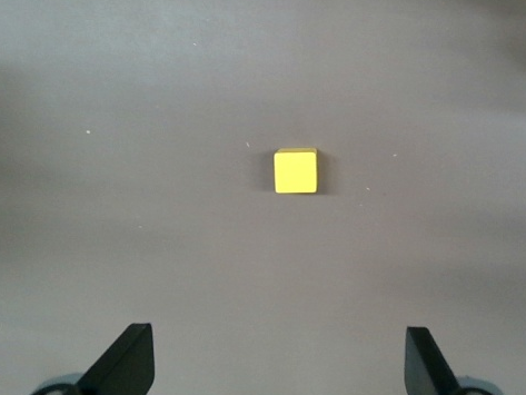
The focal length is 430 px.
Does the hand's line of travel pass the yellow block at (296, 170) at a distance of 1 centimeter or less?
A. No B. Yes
A
